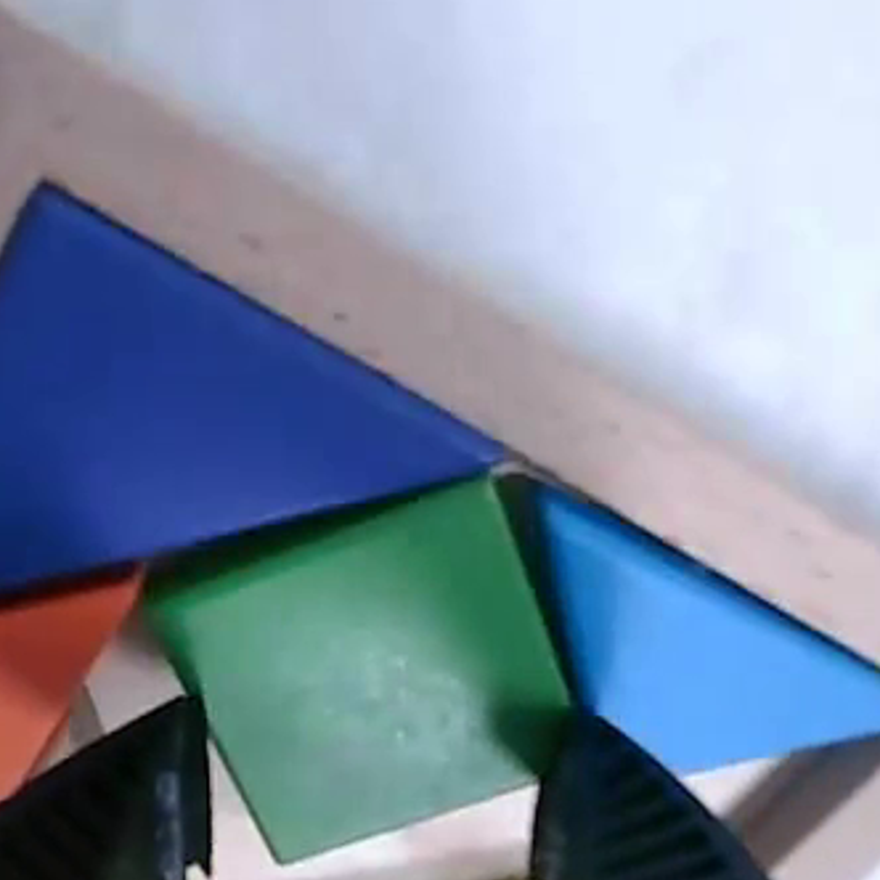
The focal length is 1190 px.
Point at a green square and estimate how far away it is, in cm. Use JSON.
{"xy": [372, 661], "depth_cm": 12.6}
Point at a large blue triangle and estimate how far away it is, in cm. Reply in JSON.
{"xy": [128, 414], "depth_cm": 11.3}
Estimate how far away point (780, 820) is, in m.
0.142
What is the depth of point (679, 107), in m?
0.104
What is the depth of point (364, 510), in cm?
12.0
